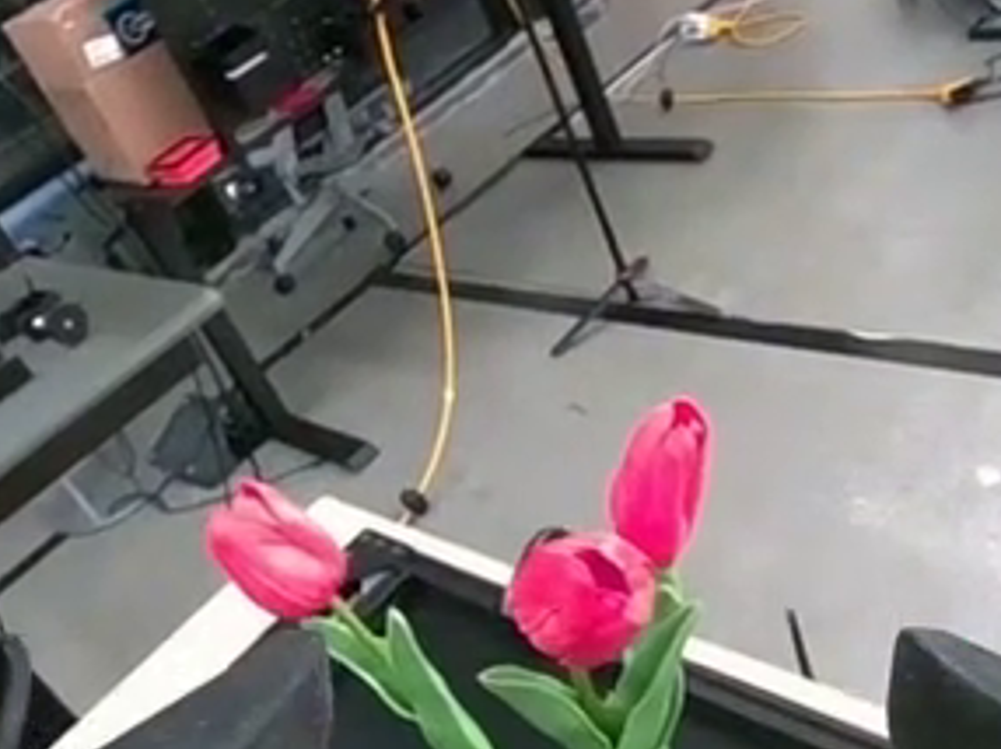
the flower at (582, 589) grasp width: 3 cm
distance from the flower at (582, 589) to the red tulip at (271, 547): 14 cm
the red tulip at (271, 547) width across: 3 cm
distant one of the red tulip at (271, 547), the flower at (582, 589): the red tulip
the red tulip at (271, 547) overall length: 5 cm
